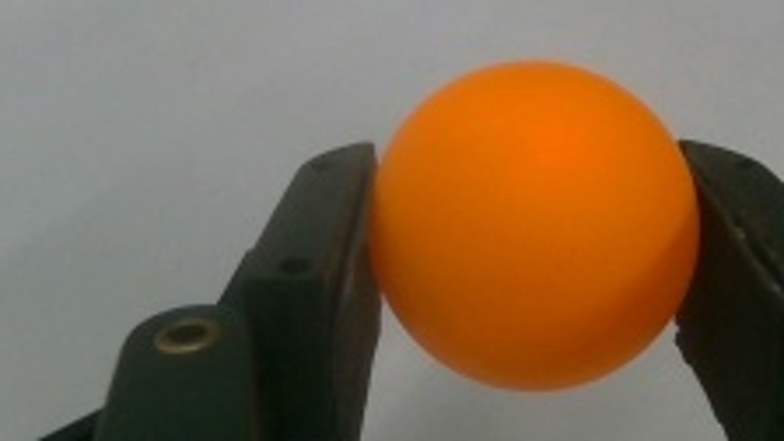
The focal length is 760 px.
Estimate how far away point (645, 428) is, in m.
0.175
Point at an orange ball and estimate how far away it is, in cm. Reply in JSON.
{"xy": [537, 201], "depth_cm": 7.0}
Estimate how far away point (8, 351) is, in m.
0.152
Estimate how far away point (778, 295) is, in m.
0.065
